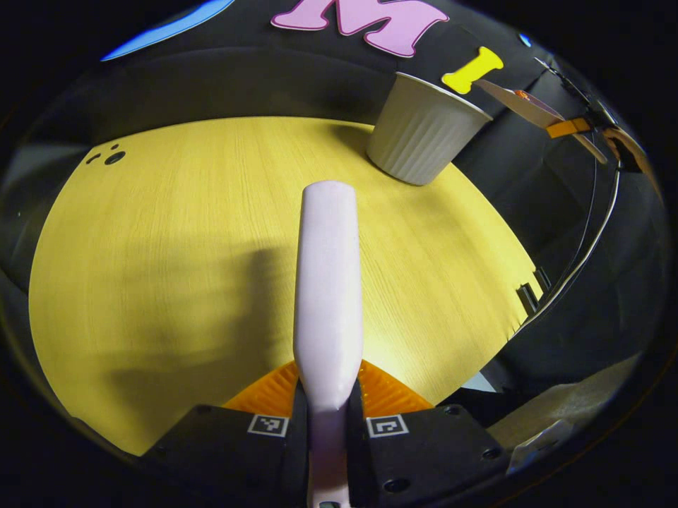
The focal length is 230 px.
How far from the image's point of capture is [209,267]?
0.187 m

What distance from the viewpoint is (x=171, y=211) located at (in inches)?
7.97

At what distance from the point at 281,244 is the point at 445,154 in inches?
11.73

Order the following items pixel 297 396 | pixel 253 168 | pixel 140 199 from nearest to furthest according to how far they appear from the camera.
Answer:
pixel 297 396
pixel 140 199
pixel 253 168

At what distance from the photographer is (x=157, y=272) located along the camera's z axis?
16.4 centimetres

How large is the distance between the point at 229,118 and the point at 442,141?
1.323ft

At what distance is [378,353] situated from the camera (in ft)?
0.633

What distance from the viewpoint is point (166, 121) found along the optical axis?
10.56 inches

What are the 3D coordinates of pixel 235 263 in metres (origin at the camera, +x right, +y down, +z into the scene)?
(-0.098, 0.010, 0.199)

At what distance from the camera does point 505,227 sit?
43.4cm

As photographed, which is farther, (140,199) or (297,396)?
(140,199)

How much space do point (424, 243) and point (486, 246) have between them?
0.165 metres

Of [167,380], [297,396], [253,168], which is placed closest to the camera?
[297,396]

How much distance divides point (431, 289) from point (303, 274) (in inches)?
7.85

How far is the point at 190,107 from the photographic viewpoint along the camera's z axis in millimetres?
272

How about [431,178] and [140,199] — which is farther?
[431,178]

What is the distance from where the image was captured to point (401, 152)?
1.041 feet

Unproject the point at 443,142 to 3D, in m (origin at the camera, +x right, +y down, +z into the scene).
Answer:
(0.163, -0.193, 0.280)

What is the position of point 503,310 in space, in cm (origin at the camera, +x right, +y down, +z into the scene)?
(26.7, 9.9, 28.1)

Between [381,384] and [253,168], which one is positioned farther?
[253,168]

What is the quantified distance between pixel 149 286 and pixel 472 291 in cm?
38.9

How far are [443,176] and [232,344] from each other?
525 millimetres

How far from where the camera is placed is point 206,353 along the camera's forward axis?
146 millimetres
